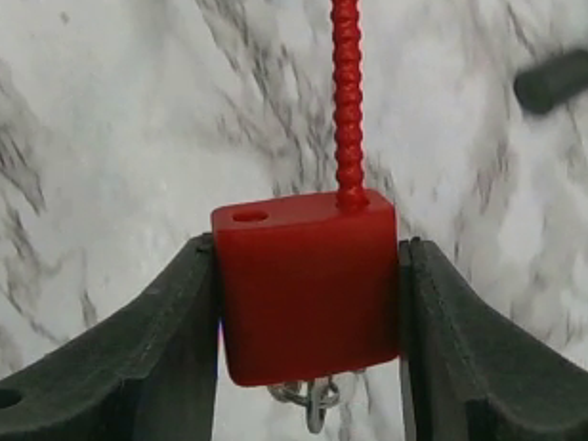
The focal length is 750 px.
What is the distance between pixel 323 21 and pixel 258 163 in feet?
0.254

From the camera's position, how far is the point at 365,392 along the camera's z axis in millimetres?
386

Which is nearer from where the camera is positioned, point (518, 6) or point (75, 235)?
point (75, 235)

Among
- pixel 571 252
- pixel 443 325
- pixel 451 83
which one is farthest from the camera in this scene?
pixel 571 252

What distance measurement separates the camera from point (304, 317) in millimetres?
136

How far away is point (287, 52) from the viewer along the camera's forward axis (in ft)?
1.181

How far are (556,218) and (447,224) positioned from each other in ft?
0.235

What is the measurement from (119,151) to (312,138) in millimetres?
91

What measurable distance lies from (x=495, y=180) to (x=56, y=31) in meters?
0.234

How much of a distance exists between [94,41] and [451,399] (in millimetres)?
292

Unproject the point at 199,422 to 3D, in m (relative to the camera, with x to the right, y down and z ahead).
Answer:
(-0.014, 0.030, 0.115)

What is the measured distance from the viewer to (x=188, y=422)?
0.107 m

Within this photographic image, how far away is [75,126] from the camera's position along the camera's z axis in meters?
0.332

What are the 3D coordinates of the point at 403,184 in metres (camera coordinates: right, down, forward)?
(0.057, -0.019, 0.385)

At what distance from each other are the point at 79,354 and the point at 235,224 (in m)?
0.045

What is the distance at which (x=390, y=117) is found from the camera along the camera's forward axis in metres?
0.380

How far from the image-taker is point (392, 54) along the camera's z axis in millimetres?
378

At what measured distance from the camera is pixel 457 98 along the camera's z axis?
1.285ft

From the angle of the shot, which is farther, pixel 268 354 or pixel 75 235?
pixel 75 235

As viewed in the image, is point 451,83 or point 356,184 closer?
point 356,184

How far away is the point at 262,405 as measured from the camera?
1.210 ft

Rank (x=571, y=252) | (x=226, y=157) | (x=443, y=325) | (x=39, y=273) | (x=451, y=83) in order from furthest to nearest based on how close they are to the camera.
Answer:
(x=571, y=252) → (x=451, y=83) → (x=226, y=157) → (x=39, y=273) → (x=443, y=325)

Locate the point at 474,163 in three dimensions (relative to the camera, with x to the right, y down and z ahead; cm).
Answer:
(9.8, -3.1, 39.8)
